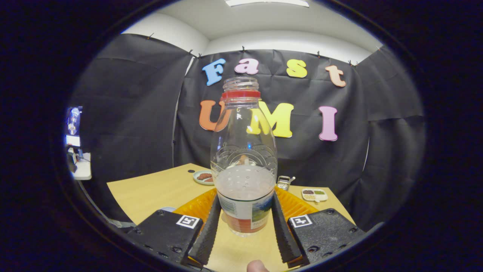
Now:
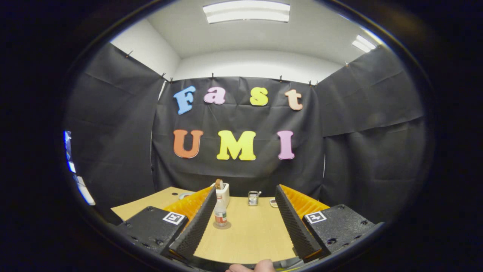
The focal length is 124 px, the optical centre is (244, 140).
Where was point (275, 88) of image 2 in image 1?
[313, 62]
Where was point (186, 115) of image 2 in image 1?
[215, 86]
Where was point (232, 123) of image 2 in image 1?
[266, 94]
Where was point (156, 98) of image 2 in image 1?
[183, 72]
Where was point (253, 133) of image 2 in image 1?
[291, 106]
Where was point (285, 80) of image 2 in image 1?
[324, 56]
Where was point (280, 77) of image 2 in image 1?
[318, 52]
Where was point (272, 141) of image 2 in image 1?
[312, 116]
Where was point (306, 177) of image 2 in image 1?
[345, 166]
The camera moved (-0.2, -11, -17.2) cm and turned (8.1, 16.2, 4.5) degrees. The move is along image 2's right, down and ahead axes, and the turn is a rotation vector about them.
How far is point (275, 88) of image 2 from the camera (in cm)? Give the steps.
Match in image 1: (313, 62)
Lens distortion: too large to triangulate
Depth ≈ 126.1 cm
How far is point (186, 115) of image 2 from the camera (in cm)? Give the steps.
Match in image 1: (215, 86)
Lens distortion: too large to triangulate
Depth ≈ 118.7 cm
